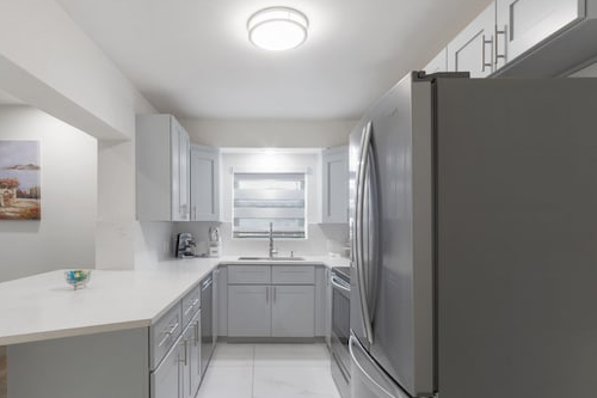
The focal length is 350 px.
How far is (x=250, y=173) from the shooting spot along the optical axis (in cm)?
445

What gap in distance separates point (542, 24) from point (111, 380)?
2.26 meters

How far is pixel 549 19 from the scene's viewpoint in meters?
1.33

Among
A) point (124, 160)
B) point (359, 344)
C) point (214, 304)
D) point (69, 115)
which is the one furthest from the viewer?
point (214, 304)

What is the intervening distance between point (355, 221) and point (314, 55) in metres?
1.37

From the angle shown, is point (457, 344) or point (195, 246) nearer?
point (457, 344)

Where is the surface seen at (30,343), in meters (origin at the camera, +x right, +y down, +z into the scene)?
(-1.20, 0.65, 1.46)

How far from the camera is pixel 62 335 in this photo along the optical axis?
128 centimetres

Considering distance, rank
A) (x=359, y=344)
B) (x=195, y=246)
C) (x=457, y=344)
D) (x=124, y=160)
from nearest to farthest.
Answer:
(x=457, y=344) → (x=359, y=344) → (x=124, y=160) → (x=195, y=246)

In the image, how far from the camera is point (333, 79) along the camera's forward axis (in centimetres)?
290

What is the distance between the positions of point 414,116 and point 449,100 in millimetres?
121

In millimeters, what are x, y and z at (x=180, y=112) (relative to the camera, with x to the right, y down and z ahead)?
(-1278, -926, 3720)

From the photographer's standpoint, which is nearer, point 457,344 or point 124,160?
point 457,344

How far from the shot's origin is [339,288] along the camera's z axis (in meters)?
2.74

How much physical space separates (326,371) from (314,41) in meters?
2.68

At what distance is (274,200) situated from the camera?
14.7ft

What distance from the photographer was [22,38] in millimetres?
1454

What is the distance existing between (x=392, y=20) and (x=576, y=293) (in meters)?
1.62

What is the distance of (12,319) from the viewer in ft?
4.51

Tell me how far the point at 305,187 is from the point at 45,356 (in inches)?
133

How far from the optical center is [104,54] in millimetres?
2293

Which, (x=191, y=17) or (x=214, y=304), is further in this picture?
(x=214, y=304)

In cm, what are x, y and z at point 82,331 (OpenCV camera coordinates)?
(-86, 53, 132)
